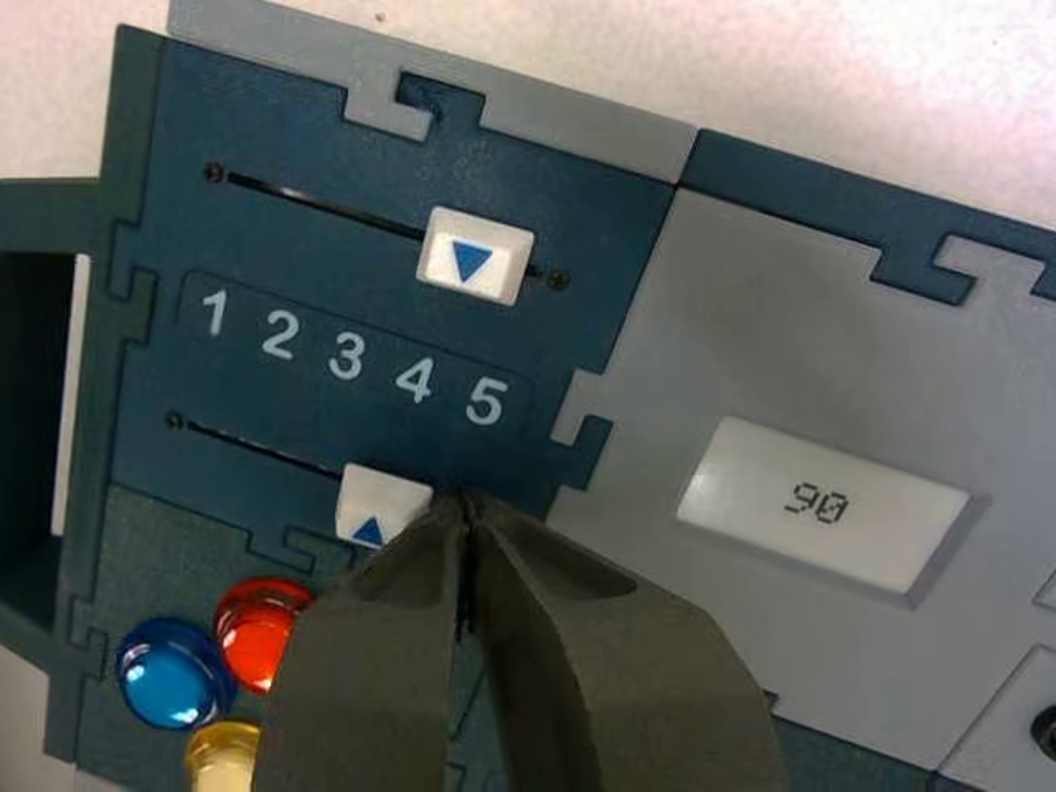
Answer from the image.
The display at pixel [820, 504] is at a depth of 14 centimeters.
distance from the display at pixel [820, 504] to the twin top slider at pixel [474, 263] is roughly 9 centimeters
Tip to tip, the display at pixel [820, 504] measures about 5 centimeters.
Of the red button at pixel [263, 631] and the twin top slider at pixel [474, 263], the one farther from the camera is the red button.
